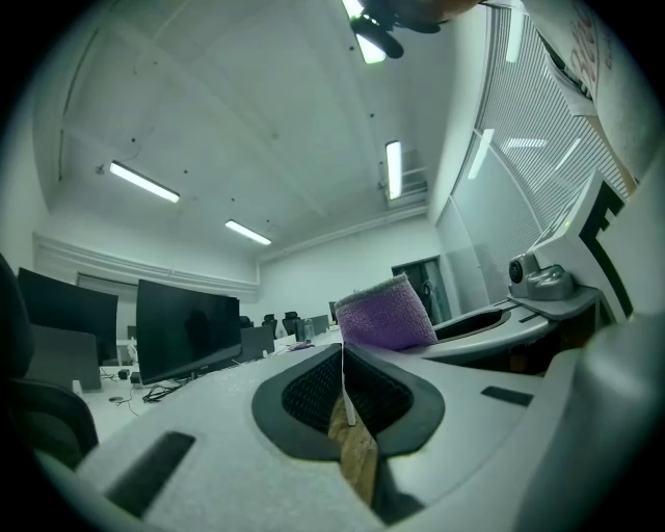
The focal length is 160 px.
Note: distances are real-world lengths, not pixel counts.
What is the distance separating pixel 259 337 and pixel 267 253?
151.32 inches

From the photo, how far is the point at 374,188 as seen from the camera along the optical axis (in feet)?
10.943

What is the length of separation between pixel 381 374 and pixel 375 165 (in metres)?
3.487

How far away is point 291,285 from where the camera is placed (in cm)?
412.4

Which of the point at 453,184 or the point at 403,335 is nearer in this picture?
the point at 403,335

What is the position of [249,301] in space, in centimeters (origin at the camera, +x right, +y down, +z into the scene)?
(-255.6, 103.6, 414.6)

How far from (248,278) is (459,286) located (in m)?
5.155

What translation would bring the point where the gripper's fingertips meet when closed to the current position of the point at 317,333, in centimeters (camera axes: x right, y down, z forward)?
(-26.9, 79.0, 176.9)

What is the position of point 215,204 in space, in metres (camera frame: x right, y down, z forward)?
(-2.581, -1.309, 2.693)

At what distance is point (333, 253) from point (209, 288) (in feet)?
10.423

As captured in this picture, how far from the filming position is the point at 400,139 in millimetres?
2279

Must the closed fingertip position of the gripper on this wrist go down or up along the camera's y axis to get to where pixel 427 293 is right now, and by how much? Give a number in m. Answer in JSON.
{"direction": "down", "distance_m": 0.242}

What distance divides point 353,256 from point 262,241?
219.5 cm

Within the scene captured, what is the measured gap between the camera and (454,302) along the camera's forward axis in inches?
111.30

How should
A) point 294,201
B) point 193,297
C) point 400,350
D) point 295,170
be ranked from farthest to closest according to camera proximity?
point 294,201 → point 295,170 → point 193,297 → point 400,350

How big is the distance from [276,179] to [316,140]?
1.023 m

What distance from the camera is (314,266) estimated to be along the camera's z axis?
4034 mm

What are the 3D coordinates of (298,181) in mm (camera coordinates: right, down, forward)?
(-764, -1649, 2781)

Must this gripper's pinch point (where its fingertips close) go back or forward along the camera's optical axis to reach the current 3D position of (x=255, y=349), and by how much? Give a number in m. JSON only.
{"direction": "forward", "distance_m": 0.924}

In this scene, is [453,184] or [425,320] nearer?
[425,320]

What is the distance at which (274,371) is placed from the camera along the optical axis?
0.211 feet

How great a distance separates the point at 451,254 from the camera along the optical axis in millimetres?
2659

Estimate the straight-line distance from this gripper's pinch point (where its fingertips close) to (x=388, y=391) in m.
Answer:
0.052

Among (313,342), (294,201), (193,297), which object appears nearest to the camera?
(193,297)

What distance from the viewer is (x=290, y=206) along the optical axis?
11.083 feet

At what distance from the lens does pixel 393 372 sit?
0.063 meters
